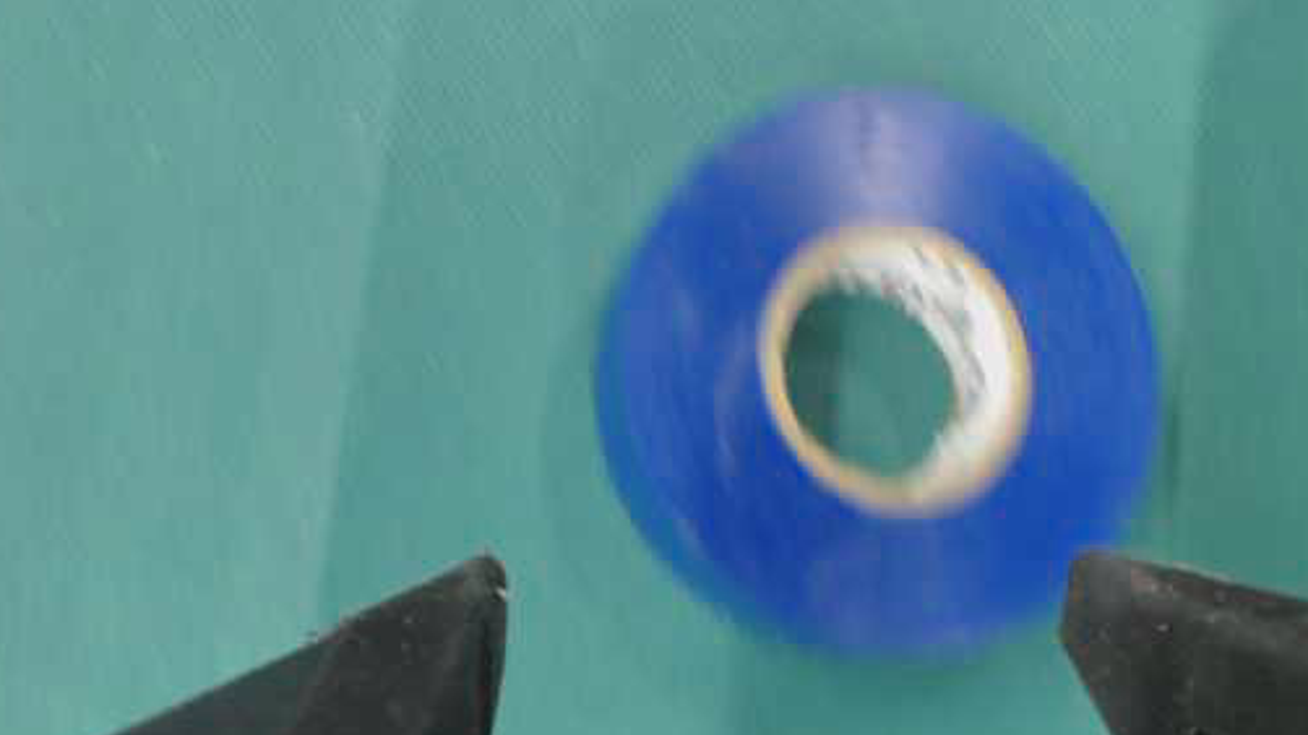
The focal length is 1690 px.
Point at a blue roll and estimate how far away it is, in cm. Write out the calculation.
Position in the image: (702, 452)
Edges: (717, 604), (1047, 151)
Size in the image = √((1047 - 717)² + (604 - 151)²) = 560 px
True size ≈ 7.7 cm
Depth = focal length · true size / size in the image = 1690 · 7.7 / 560 = 23.2 cm
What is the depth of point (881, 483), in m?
0.22
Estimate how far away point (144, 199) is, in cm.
23.2
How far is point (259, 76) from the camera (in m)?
0.24
